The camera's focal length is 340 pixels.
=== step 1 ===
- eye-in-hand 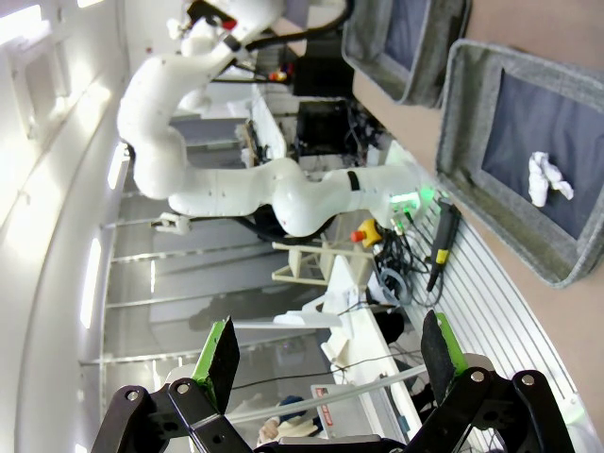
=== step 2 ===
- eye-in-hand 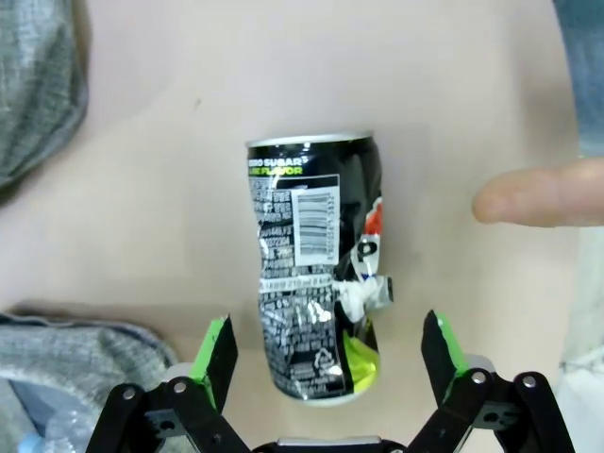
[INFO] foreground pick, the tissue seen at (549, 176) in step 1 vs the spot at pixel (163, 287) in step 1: tissue seen at (549, 176) in step 1
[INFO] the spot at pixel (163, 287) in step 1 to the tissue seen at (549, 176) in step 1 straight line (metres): 3.3
